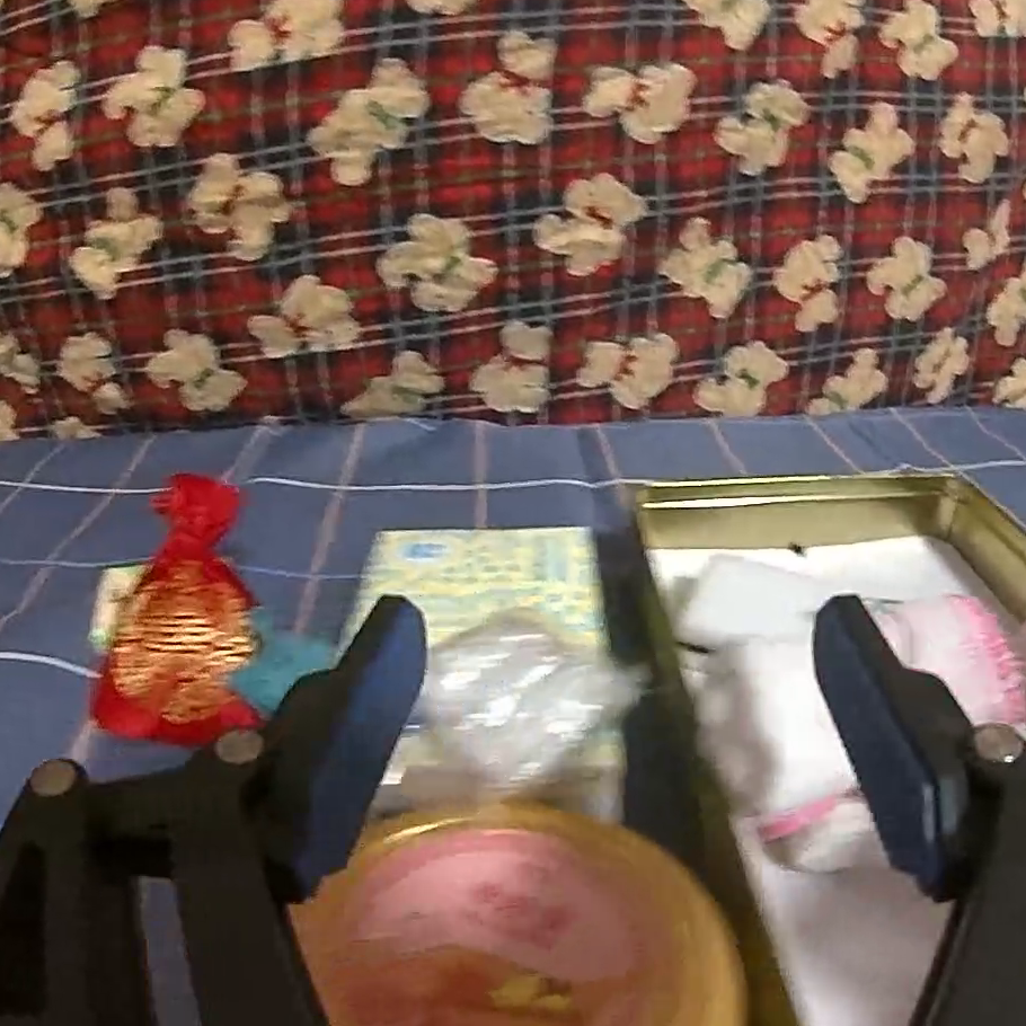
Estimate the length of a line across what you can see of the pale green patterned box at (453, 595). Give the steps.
Physical span ≈ 9.3 cm
Endpoints: (357, 595), (601, 595)
Apparent span = 601 − 357 = 244 px
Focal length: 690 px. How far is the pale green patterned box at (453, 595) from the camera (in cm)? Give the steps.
Depth = focal length × physical span ÷ apparent span = 690 × 9.3 ÷ 244 = 26.3 cm
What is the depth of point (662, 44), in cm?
42.4
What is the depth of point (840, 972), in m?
0.151
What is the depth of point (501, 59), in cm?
39.9
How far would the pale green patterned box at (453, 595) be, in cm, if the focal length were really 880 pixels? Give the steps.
Depth = focal length × physical span ÷ apparent span = 880 × 9.3 ÷ 244 = 33.5 cm
